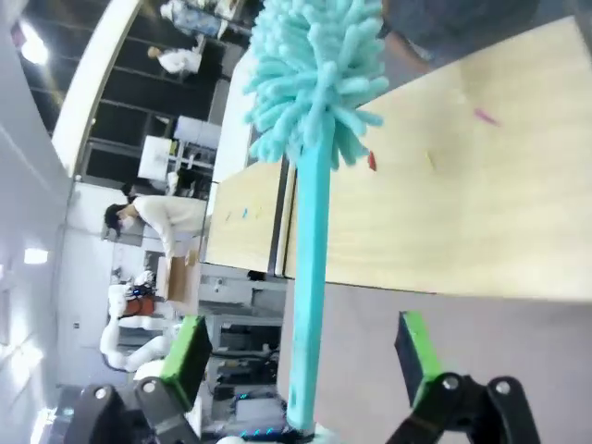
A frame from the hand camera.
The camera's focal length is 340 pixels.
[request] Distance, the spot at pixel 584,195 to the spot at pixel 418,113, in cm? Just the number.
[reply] 16.8
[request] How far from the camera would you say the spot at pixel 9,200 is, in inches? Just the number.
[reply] 94.2
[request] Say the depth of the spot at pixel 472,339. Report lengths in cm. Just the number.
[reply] 52.0
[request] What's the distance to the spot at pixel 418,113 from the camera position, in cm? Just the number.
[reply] 27.9
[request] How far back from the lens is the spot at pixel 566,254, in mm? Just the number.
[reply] 155
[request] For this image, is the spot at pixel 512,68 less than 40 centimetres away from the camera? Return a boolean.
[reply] True
